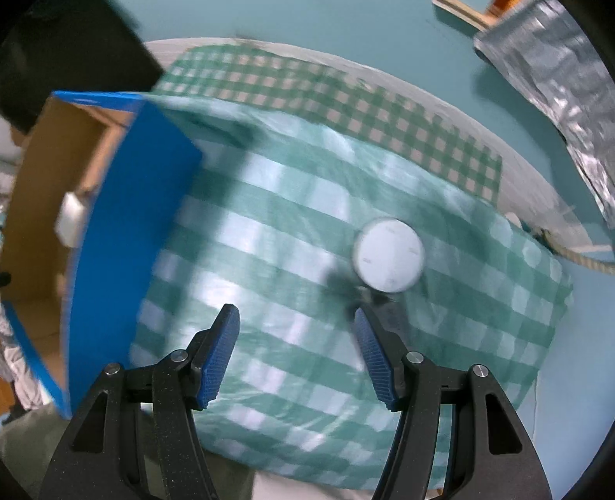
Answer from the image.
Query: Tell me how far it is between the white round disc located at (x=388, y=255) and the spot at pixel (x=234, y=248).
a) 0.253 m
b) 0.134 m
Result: b)
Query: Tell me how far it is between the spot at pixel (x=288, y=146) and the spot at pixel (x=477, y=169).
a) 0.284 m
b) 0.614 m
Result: b)
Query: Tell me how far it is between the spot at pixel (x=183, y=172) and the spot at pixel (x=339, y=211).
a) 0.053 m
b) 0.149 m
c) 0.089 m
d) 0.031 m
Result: b)
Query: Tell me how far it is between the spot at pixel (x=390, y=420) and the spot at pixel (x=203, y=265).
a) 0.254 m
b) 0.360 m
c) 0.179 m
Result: a)
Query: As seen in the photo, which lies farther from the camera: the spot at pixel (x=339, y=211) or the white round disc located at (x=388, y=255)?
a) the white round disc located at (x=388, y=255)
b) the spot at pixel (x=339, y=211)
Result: b)
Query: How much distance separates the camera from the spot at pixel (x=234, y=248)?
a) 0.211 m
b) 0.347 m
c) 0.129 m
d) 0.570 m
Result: a)
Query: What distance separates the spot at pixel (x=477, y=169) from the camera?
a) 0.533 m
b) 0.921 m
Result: a)
